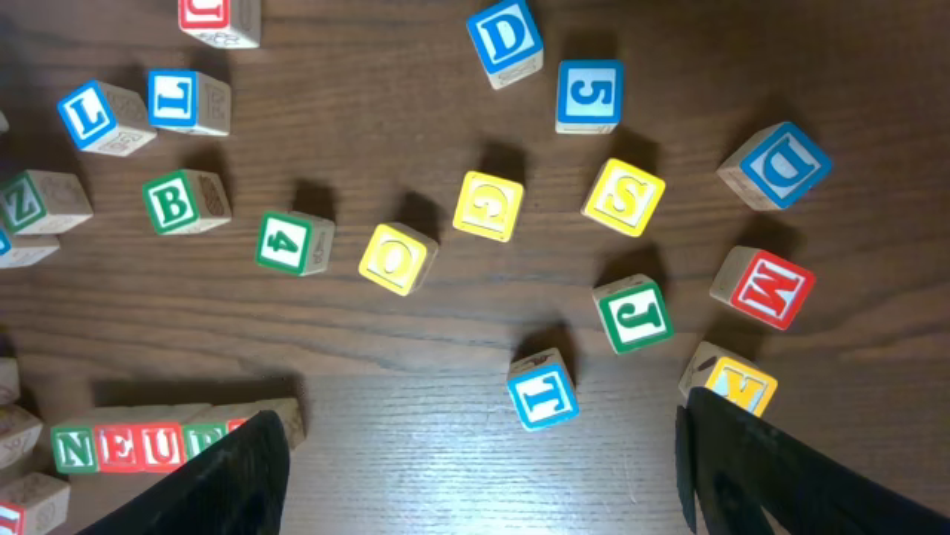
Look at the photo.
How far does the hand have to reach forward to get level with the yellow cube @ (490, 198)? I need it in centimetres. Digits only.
16.3
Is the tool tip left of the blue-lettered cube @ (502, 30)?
Yes.
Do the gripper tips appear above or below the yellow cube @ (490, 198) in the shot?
Below.
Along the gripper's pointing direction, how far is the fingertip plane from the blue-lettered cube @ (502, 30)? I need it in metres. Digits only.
0.189
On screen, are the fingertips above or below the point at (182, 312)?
Below.
